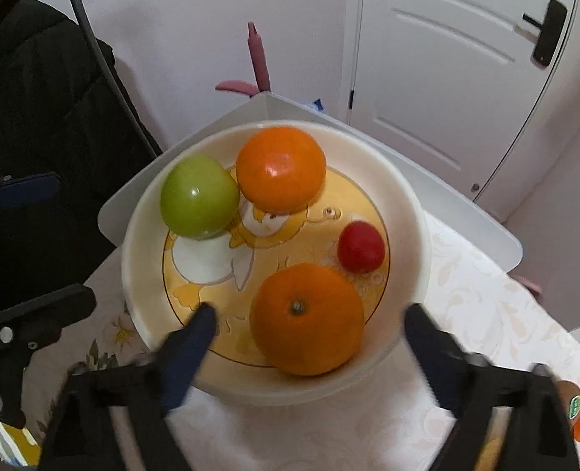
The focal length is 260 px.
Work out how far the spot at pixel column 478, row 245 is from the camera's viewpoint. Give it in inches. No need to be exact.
Approximately 6 inches.
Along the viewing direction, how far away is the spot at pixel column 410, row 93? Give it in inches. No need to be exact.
Approximately 34 inches.
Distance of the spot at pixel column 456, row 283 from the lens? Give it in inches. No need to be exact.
Approximately 6 inches.
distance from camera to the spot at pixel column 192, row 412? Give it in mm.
Approximately 125 millimetres.
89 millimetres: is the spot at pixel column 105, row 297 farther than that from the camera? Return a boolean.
True
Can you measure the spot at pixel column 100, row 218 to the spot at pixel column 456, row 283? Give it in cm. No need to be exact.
Approximately 28 centimetres.
